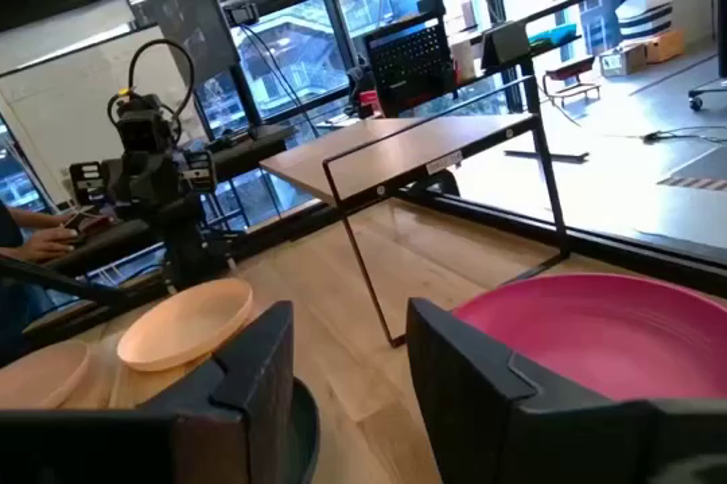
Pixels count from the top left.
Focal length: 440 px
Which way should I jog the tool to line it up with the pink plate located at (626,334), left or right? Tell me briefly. My answer: right.
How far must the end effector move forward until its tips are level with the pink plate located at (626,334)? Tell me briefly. Still 6.6 inches.
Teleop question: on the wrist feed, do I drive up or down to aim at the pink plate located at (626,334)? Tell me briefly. The gripper should go down.
